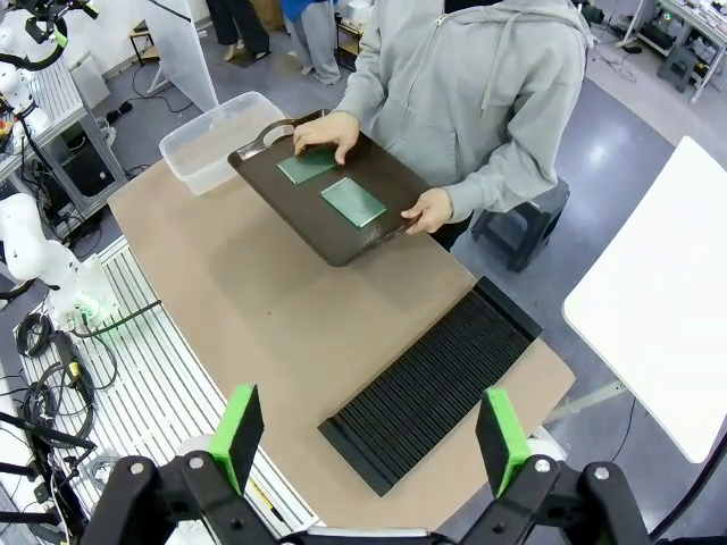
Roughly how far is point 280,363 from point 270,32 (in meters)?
3.074

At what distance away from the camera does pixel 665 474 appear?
4.641 feet

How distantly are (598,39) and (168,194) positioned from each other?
419.2cm

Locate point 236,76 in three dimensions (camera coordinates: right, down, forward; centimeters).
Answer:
(-91.0, -147.7, 258.7)

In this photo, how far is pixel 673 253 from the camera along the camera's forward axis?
94.5cm

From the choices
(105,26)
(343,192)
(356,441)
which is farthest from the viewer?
(105,26)

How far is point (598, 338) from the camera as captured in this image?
2.755 feet

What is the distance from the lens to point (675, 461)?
1.435 metres

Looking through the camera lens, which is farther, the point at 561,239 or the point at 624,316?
the point at 561,239

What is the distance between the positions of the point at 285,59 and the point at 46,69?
1709 mm

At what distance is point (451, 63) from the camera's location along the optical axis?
675mm

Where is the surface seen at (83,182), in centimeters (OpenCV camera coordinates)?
(-159.3, -56.6, 189.1)

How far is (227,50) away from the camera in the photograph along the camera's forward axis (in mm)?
2754

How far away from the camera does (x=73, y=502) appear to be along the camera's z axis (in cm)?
76.3

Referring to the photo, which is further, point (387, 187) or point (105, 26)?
point (105, 26)

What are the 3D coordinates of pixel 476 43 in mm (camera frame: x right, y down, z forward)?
(206, -431, 632)

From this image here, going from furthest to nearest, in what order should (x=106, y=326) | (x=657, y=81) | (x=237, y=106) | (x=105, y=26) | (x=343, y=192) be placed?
1. (x=657, y=81)
2. (x=105, y=26)
3. (x=237, y=106)
4. (x=106, y=326)
5. (x=343, y=192)

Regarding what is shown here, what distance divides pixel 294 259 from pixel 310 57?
203.0 centimetres

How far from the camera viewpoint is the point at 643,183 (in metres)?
2.240

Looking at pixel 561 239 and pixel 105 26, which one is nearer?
pixel 561 239

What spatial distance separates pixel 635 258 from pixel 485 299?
19.26 inches

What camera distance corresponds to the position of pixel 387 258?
3.084 ft

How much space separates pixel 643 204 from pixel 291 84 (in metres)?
2.290
